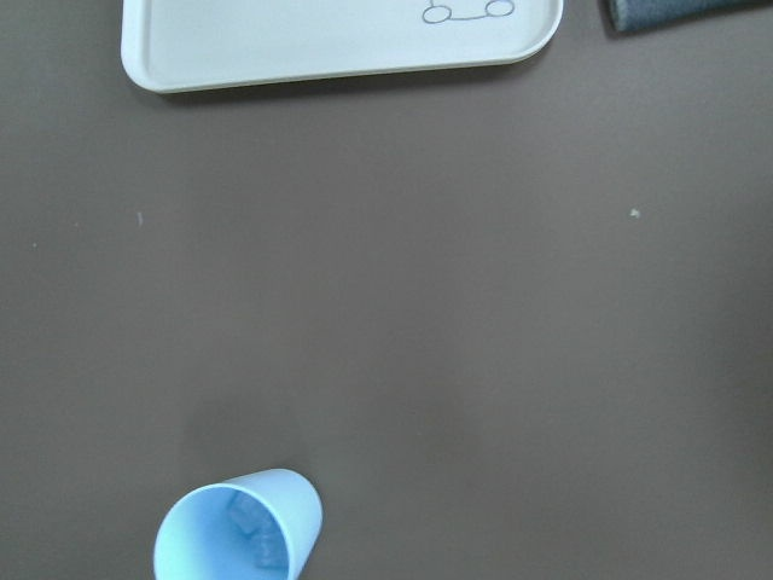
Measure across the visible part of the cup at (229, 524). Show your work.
Real size ≈ 9.4 cm
Edge pixels: (161, 524), (321, 524)
Size in the image = 321 − 161 = 160 px
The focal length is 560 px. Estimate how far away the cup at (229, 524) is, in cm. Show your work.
Distance = focal length × real size / size in the image = 560 × 9.4 / 160 = 32.9 cm
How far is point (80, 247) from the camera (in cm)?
40.8
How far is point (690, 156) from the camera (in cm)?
33.7
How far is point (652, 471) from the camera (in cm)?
32.5
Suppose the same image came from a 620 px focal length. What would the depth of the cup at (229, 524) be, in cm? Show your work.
Distance = focal length × real size / size in the image = 620 × 9.4 / 160 = 36.4 cm
